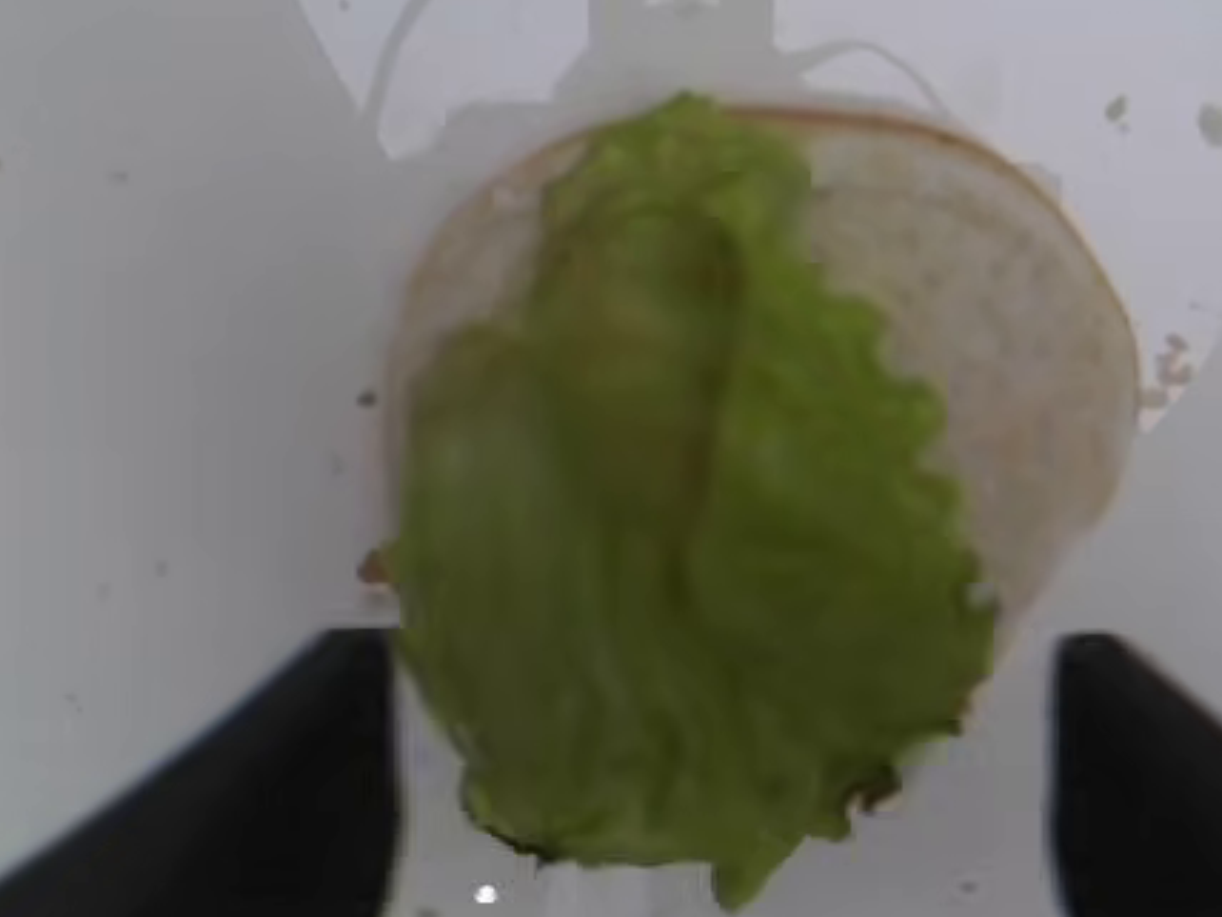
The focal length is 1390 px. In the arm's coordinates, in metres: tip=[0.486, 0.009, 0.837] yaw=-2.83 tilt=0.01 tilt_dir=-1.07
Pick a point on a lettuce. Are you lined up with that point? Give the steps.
Lettuce: pixel (678, 544)
Where the gripper would land: (725, 666)
Error right in the image: about -0.005 m
Error up in the image: about 0.012 m
Image right, in the arm's axes = (cos(yaw), sin(yaw)) = (cos(-2.83), sin(-2.83)) = (-0.952, -0.307)
Image up, in the arm's axes = (-sin(yaw), cos(yaw)) = (0.307, -0.952)
Move = error right * image right + error up * image up = -0.005 * (-0.952, -0.307) + 0.012 * (0.307, -0.952) = (0.008, -0.010) m
New position = tip + move = (0.486, 0.009) + (0.008, -0.010) = (0.494, -0.001) m
Length of the move = sqrt(0.008^2 + (-0.010)^2) = 0.013 m
Lined up (within 0.02 m)? 0.013 < 0.02, so yes
